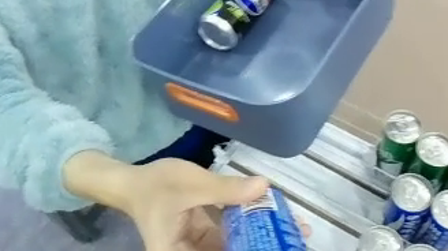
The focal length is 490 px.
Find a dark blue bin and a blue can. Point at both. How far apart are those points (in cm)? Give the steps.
Dark blue bin: pixel (292, 59), depth ≈ 54.3 cm
Blue can: pixel (411, 191), depth ≈ 57.0 cm
Offset in the image plane ≈ 21.0 cm
Depth offset = 57.0 − 54.3 = 2.7 cm
Total distance = √(offset in the image plane² + depth offset²) = √(21.0² + 2.7²) = 21.2 cm
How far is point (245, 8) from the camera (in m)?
0.54
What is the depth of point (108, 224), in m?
1.77
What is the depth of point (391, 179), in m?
0.70
